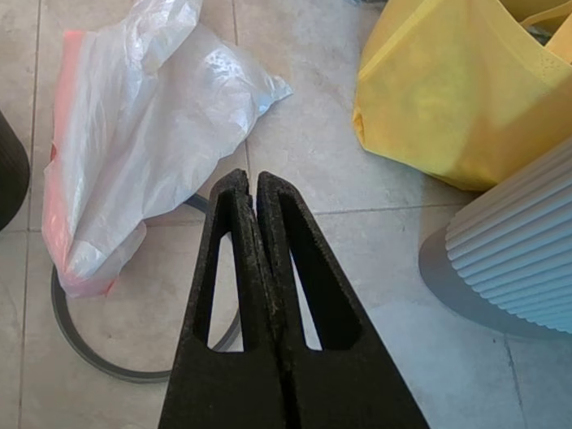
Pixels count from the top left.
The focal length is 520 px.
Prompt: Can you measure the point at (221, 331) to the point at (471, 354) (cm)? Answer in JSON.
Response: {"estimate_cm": 32}

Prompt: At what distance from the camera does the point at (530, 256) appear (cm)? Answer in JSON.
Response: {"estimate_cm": 51}

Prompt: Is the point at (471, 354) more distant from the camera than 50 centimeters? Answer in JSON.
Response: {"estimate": true}

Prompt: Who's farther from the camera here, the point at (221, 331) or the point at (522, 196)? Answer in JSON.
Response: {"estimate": "point at (221, 331)"}

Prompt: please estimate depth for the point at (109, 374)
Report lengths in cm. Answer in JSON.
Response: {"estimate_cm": 61}

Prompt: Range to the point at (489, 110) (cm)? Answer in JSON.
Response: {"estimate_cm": 55}

